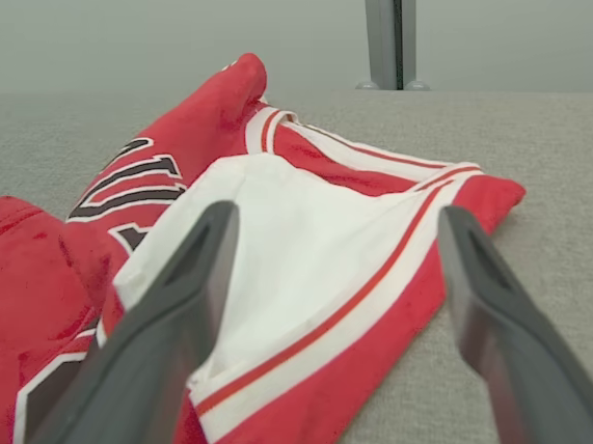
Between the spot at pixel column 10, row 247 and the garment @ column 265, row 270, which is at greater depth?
The spot at pixel column 10, row 247 sits farther back.

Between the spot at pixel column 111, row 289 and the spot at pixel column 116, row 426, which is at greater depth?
The spot at pixel column 111, row 289 sits farther back.

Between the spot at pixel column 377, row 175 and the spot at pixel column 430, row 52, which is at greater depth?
The spot at pixel column 430, row 52 sits farther back.

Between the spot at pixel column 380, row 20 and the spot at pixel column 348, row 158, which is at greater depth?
The spot at pixel column 380, row 20 sits farther back.

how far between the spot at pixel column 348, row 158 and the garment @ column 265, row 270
My estimate is 10.8cm.

